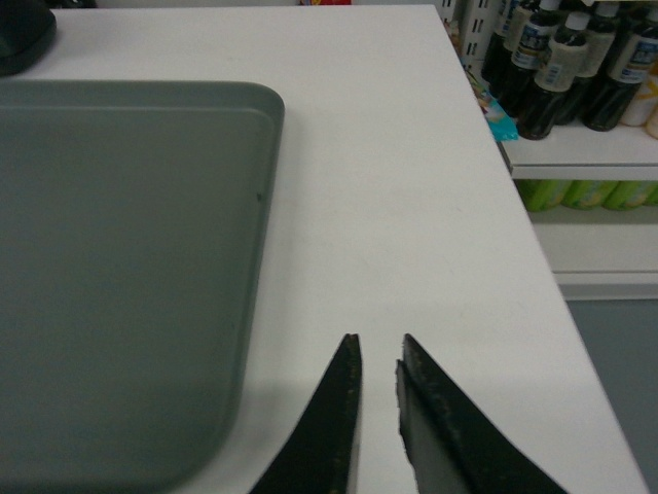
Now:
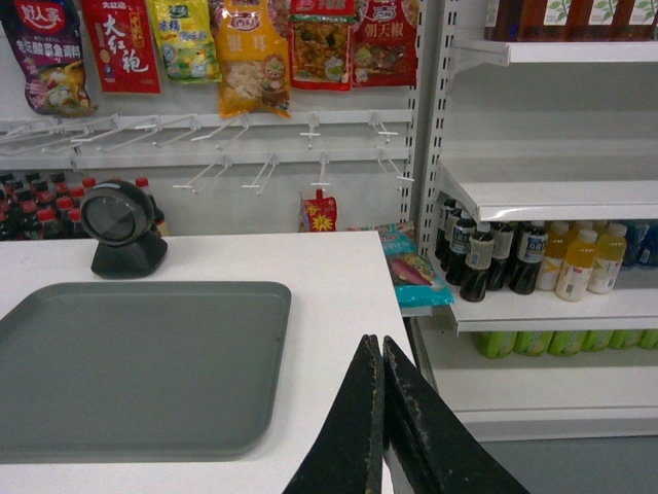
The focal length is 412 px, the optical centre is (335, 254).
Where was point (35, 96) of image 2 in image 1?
out of view
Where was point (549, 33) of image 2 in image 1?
out of view
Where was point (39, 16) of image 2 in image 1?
out of view
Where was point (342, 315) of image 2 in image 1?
[384, 151]
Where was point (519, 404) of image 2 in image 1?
[563, 268]
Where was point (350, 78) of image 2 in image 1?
out of view
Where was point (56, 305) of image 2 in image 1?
out of view
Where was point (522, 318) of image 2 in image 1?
[597, 163]
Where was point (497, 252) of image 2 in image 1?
[583, 66]
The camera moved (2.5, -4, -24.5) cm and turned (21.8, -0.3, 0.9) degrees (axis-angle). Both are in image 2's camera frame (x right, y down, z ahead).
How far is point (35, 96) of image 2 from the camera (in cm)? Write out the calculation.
In image 1: out of view, so can't triangulate
Depth ≈ 95.6 cm
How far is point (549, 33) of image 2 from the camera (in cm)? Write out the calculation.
In image 1: out of view, so can't triangulate
Depth ≈ 77.0 cm
